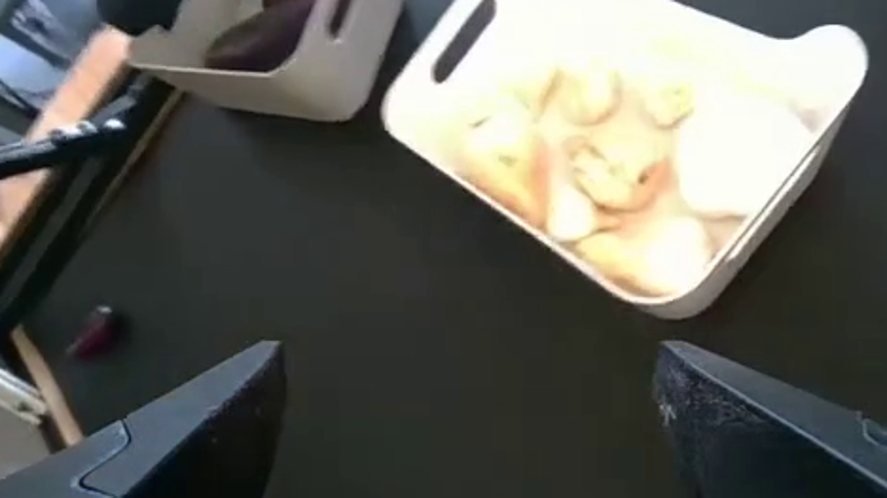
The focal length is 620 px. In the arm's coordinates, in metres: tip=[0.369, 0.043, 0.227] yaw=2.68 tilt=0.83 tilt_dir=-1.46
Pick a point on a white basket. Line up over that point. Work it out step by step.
White basket: pixel (319, 88)
Where the gripper would land: (696, 440)
Gap right in the picture ≈ -0.216 m
Gap up in the picture ≈ 0.246 m
Picture right, in the arm's axes = (cos(yaw), sin(yaw)) = (cos(2.68), sin(2.68)) = (-0.895, 0.445)
Picture up, in the arm's axes = (-sin(yaw), cos(yaw)) = (-0.445, -0.895)
Move = gap right × picture right + gap up × picture up = -0.216 × (-0.895, 0.445) + 0.246 × (-0.445, -0.895) = (0.084, -0.316) m
New position = tip + move = (0.369, 0.043) + (0.084, -0.316) = (0.453, -0.273) m
Length of the move = √(0.084² + (-0.316)²) = 0.327 m
Already lined up (within 0.02 m)? 0.327 ≥ 0.02, so no
